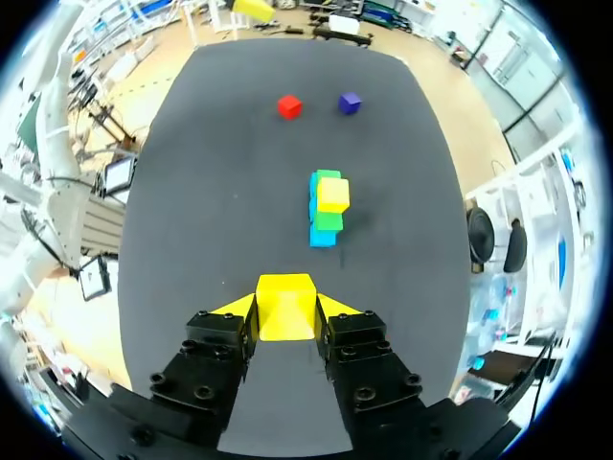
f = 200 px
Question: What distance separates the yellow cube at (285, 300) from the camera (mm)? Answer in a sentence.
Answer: It's 94 millimetres away.

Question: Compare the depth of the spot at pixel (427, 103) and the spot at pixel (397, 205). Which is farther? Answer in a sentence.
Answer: My answer is the spot at pixel (427, 103).

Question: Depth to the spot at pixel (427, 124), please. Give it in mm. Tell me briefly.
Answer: About 363 millimetres.

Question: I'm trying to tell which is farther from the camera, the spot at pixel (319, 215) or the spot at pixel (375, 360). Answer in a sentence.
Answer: The spot at pixel (319, 215) is the farther one.

